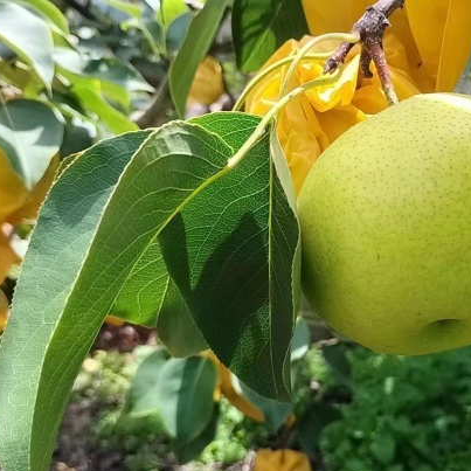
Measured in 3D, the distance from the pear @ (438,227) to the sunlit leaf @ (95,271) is 10.2 cm.
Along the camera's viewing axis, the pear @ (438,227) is 35.3 cm out.
